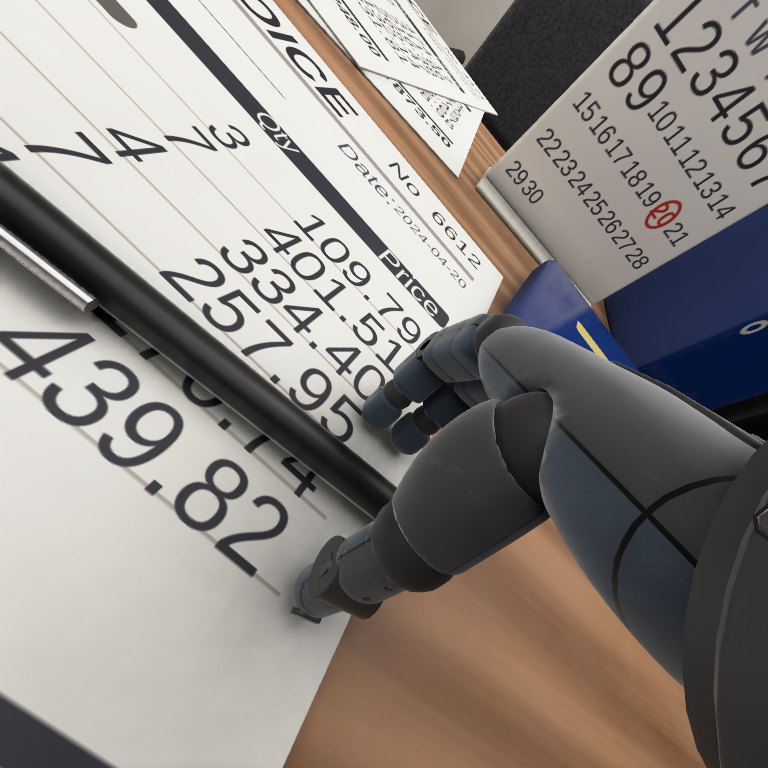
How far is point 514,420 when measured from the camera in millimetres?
70

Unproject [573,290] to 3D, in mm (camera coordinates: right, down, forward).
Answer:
(218, -107, 414)

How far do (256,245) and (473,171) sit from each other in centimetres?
44.7

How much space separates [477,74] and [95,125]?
1.590m

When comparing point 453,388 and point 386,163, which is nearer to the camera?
point 453,388

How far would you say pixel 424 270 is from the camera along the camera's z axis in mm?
280

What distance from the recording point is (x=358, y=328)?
0.659 ft

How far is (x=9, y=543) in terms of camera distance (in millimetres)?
86

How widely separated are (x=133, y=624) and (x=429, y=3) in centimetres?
220.1

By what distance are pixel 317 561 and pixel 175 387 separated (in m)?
0.077

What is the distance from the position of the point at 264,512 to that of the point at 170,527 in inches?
1.14

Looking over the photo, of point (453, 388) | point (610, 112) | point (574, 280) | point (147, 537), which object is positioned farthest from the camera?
point (574, 280)

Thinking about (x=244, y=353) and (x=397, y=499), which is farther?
(x=244, y=353)

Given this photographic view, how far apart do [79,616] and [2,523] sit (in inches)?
1.15

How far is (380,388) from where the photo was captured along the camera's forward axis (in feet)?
0.549

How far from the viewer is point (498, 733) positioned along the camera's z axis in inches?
5.82

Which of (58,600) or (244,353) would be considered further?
(244,353)

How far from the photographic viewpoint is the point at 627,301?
1.998 feet

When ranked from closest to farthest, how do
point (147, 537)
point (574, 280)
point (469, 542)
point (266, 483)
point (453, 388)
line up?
point (469, 542)
point (147, 537)
point (266, 483)
point (453, 388)
point (574, 280)

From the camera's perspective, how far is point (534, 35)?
3.901 feet

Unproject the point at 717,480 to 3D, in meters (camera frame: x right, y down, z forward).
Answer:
(0.040, 0.012, 0.044)

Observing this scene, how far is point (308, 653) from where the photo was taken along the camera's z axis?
115 millimetres

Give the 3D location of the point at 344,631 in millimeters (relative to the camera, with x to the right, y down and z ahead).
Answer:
(-14, 88, 128)
